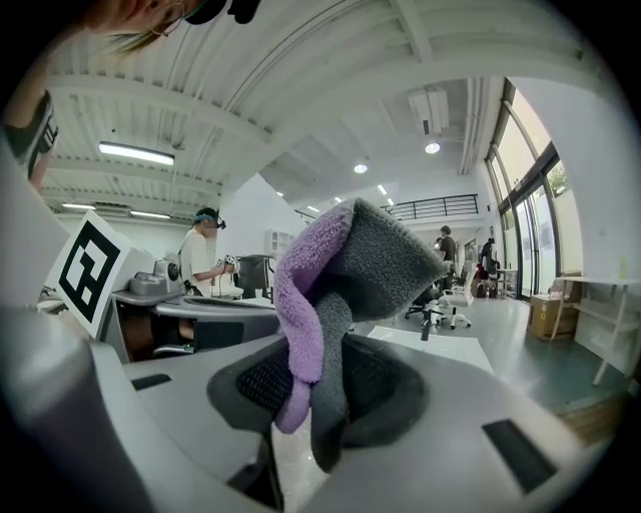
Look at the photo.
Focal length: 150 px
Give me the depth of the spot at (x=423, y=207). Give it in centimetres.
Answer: It's about 494.3 centimetres away.
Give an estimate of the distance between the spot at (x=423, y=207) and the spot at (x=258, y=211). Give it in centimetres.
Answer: Straight line: 567.6 centimetres.
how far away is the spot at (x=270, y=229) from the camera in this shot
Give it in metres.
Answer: That's 3.930 metres.
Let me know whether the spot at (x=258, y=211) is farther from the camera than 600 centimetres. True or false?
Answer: False.
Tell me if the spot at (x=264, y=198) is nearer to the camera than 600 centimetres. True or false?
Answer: True.
